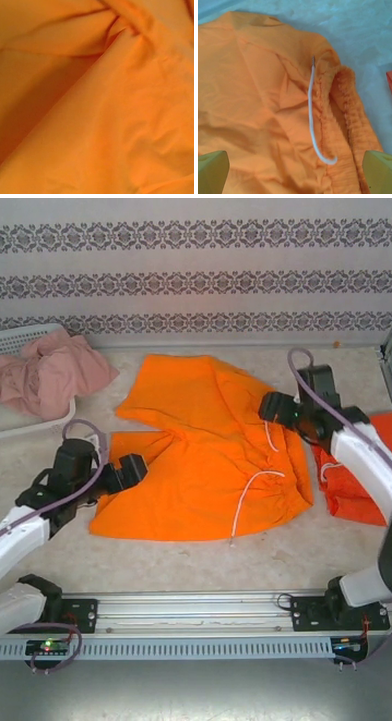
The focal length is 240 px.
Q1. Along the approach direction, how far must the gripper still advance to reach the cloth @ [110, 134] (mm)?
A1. 128

